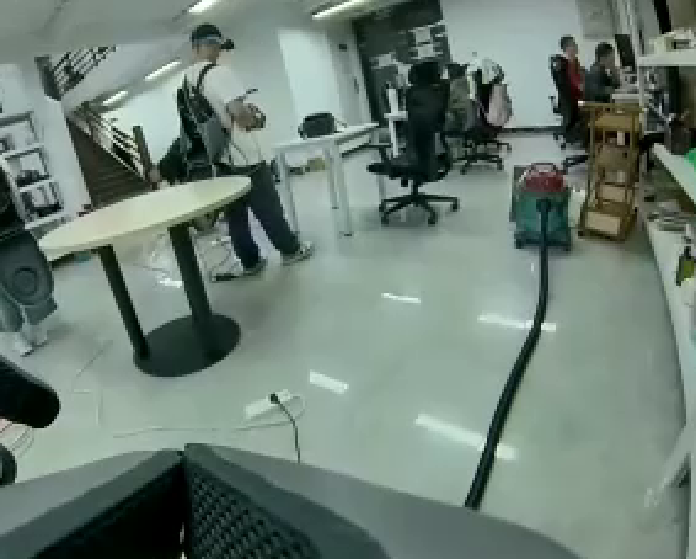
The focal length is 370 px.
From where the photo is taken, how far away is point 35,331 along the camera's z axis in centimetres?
183.4

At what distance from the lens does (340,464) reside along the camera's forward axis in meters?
1.156

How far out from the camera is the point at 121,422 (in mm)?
1271

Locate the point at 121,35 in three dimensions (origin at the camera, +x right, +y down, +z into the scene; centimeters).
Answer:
(-257.4, -317.1, 355.7)

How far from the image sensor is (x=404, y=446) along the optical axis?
1.219m

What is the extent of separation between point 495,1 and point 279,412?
24.903 ft

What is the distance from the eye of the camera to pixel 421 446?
3.992 ft

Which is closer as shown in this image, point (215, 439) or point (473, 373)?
point (215, 439)

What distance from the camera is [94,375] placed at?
156.0 cm

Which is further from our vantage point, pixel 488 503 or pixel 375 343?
pixel 375 343

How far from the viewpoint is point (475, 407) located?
4.520 ft

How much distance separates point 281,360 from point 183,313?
871 mm

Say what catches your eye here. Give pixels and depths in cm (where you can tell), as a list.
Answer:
- hose [515, 378]: 149.6 cm
- table [143, 215]
- cleaner [539, 210]

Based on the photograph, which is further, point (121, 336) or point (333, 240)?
point (333, 240)

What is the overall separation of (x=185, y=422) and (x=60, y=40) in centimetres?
459.2

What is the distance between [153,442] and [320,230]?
269.0cm

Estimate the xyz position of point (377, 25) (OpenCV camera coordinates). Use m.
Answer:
(0.813, -4.337, 6.081)

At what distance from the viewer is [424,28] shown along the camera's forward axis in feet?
20.232
